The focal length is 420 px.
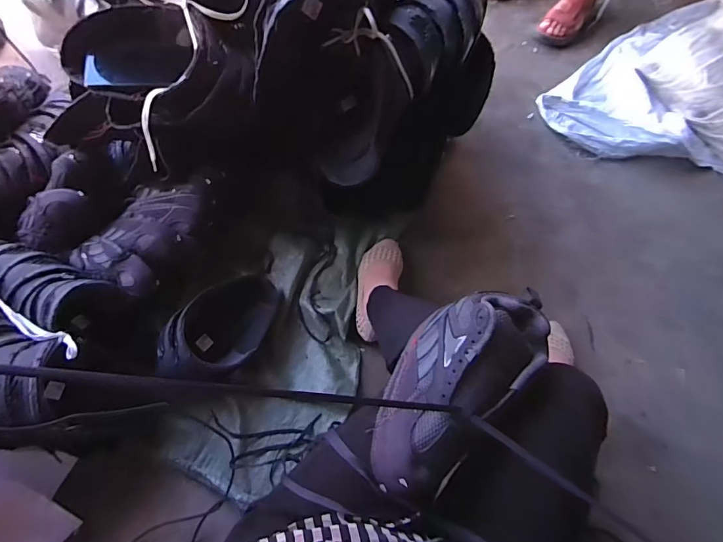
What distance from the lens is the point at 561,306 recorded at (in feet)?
3.36

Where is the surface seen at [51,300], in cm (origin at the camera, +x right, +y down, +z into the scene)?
(-51.2, 4.9, 64.9)

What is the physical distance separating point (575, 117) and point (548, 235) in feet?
1.59

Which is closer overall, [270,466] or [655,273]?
[270,466]

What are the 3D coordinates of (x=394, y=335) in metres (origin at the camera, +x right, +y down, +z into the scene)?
(0.046, 0.093, 0.608)

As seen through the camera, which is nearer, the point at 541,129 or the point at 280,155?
the point at 280,155

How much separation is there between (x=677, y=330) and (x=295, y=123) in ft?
3.33

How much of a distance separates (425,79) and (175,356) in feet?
2.12

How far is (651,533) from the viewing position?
2.775 feet

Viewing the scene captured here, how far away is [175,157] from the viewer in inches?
30.08

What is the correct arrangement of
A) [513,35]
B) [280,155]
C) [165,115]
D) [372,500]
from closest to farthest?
[372,500]
[165,115]
[280,155]
[513,35]

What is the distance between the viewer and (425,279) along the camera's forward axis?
95.7 cm

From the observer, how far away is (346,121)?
747 mm

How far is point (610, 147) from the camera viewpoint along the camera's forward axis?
1.22 m

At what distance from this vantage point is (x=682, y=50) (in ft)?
3.92

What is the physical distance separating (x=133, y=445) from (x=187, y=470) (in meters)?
0.11

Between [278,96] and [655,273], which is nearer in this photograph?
[278,96]

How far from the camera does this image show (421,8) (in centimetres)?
69.7

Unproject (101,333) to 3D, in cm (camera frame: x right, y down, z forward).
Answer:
(-49.0, 11.8, 74.7)

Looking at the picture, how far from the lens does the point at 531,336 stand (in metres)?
0.48

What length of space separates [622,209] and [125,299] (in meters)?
1.30

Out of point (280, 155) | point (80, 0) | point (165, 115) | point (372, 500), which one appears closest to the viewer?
point (372, 500)

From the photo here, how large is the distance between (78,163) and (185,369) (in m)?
0.46
